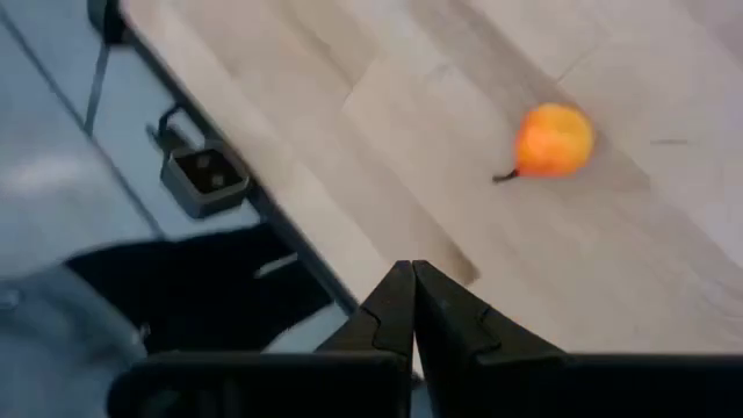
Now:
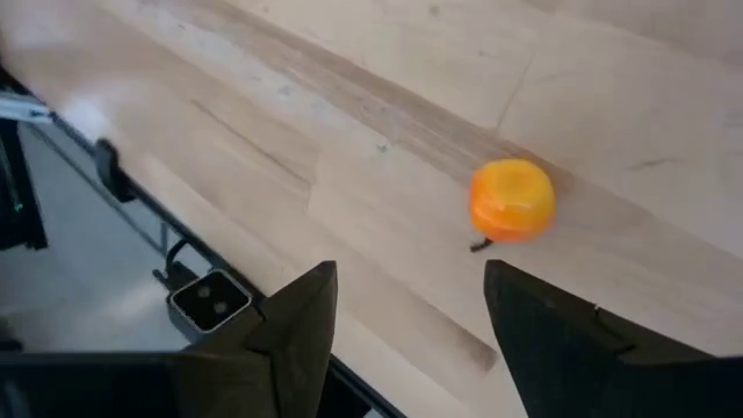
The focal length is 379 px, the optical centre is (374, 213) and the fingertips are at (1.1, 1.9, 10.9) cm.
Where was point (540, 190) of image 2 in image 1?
[585, 136]
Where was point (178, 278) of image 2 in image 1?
[173, 140]
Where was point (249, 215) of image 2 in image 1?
[267, 95]
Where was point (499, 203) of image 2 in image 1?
[549, 137]
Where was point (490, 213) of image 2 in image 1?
[540, 144]
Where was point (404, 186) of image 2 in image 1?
[451, 108]
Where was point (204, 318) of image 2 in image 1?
[201, 185]
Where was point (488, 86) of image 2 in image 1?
[567, 39]
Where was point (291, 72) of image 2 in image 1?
out of view
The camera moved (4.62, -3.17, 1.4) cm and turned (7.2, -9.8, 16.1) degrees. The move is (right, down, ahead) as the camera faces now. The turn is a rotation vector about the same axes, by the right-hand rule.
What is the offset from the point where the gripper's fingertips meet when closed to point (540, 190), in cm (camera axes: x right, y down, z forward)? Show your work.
In image 1: (585, 136)
Lens distortion: small
With the camera's turn undone = (585, 136) rotated by (-7.2, 9.8, -16.1) degrees = (644, 109)
Parallax in x = 644 - 540 = 104 px
Pixels from centre = 644 - 374 = 270 px
Depth = (focal length × move right - pixels from centre × move ahead) / parallax = (379 × 4.62 - 270 × 1.4) / 104 = (1750.98 - 378) / 104 = 1372.98 / 104 = 13.2 cm
Right of the camera = (x - centre x) × depth / focal length = (540 - 374) × 13.2 / 379 = 5.8 cm
Down from the camera = (y - centre y) × depth / focal length = (190 - 213) × 13.2 / 379 = -0.8 cm
Offset = (right, down, depth) - fingertips = (5.8, -0.8, 13.2) - (1.1, 1.9, 10.9) = (4.7, -2.7, 2.3) cm
Would closing now pinch that exact spot? no
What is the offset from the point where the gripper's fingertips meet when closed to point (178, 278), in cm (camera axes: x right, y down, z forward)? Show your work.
In image 1: (173, 140)
Lens distortion: small
With the camera's turn undone = (173, 140) rotated by (-7.2, 9.8, -16.1) degrees = (246, 237)
Parallax in x = 246 - 178 = 68 px
Pixels from centre = 246 - 374 = -128 px
Depth = (focal length × move right - pixels from centre × move ahead) / parallax = (379 × 4.62 - (-128) × 1.4) / 68 = (1750.98 - (-179.2)) / 68 = 1930.18 / 68 = 28.4 cm
Right of the camera = (x - centre x) × depth / focal length = (178 - 374) × 28.4 / 379 = -14.7 cm
Down from the camera = (y - centre y) × depth / focal length = (278 - 213) × 28.4 / 379 = 4.9 cm
Offset = (right, down, depth) - fingertips = (-14.7, 4.9, 28.4) - (1.1, 1.9, 10.9) = (-15.8, 3.0, 17.5) cm
Would closing now pinch that exact spot? no
